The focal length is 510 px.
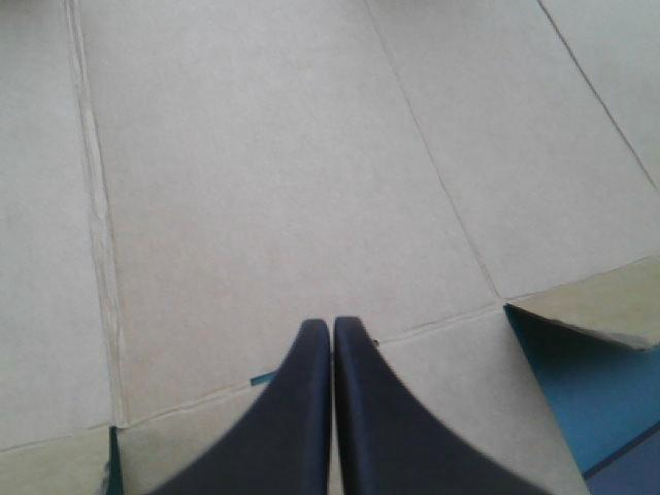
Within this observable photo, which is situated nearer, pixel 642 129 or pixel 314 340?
pixel 314 340

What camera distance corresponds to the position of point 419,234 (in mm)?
254

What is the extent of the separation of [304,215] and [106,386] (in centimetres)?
12.0

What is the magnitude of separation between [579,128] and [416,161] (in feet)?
0.30

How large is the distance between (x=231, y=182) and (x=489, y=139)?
0.14 meters

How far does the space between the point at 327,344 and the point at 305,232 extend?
0.16 meters

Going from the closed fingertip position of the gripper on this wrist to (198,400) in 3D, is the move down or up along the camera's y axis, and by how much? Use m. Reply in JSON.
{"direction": "down", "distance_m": 0.048}

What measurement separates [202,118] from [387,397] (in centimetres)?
23.5

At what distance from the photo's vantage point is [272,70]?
298 mm

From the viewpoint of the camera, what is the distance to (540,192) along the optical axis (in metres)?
0.26

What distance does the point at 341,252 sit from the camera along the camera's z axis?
0.25 m

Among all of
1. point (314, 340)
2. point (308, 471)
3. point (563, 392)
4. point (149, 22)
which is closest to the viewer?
point (308, 471)

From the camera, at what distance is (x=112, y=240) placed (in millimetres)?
258

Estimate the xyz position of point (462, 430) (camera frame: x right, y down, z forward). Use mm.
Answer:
(59, 90, 222)

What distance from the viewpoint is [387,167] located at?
10.58 inches

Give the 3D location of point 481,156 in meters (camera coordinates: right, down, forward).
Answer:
(0.083, -0.035, 0.273)

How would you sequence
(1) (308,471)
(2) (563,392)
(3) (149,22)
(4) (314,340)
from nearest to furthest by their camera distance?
(1) (308,471), (4) (314,340), (2) (563,392), (3) (149,22)

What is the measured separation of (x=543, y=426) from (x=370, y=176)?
139 mm

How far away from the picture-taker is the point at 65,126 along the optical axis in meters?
0.29

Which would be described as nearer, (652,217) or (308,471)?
(308,471)

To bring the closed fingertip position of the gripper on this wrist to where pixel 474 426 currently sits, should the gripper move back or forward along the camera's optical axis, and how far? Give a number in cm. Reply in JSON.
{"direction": "forward", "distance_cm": 9.8}

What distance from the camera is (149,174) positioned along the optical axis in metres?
0.27

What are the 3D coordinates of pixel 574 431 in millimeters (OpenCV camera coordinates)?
(107, 90, 221)

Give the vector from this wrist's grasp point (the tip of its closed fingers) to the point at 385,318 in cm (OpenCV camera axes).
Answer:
(2.6, 1.3, 11.8)

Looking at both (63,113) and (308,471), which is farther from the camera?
(63,113)

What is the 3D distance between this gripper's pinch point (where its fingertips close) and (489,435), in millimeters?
131

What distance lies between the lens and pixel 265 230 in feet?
0.84
